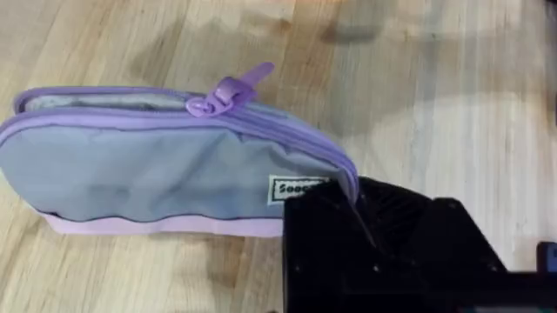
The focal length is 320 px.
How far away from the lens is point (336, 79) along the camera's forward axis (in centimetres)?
29.9

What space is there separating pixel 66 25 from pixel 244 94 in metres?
0.178

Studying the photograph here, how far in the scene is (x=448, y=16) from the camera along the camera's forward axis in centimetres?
34.9

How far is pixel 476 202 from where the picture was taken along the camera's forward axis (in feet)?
1.014

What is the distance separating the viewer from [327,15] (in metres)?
0.311

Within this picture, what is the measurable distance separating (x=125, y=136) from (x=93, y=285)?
120 mm

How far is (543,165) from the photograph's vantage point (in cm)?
33.9

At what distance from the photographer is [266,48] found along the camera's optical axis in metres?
0.287

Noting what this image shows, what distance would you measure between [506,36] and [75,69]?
0.444m

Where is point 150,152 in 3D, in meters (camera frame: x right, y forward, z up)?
(-0.068, 0.173, 0.004)

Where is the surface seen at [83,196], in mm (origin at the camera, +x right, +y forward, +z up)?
(-112, 184, -21)

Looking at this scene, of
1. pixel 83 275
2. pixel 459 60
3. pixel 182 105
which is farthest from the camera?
pixel 459 60

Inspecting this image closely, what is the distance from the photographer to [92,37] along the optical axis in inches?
9.91

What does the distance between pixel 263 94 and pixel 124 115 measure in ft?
0.441

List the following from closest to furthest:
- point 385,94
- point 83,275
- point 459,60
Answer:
point 83,275 < point 385,94 < point 459,60

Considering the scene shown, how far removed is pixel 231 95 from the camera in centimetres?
17.0

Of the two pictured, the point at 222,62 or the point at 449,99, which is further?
the point at 449,99

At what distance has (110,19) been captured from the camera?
0.847 feet

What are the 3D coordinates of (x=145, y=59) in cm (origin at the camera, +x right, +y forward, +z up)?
(-10.6, 25.8, 8.2)

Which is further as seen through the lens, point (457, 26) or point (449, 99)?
point (457, 26)

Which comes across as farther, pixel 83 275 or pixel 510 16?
pixel 510 16

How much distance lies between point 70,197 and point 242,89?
118mm

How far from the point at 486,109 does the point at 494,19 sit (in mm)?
117
